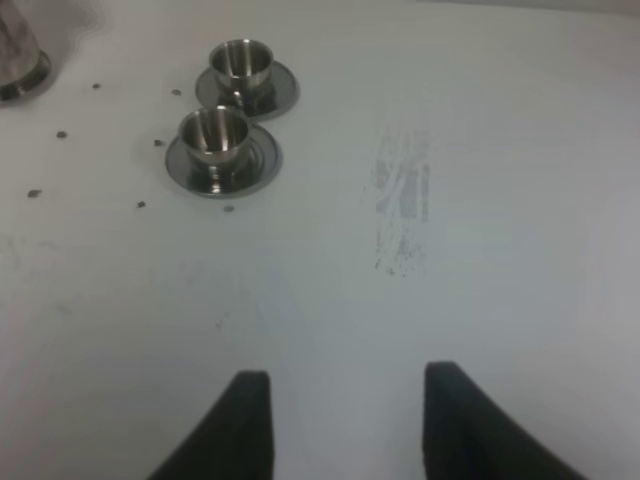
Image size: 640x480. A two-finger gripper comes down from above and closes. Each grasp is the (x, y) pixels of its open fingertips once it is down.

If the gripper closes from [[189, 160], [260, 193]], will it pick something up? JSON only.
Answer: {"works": false, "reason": "finger_hits_object"}

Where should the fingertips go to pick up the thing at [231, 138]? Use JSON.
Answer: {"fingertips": [[179, 183], [267, 170]]}

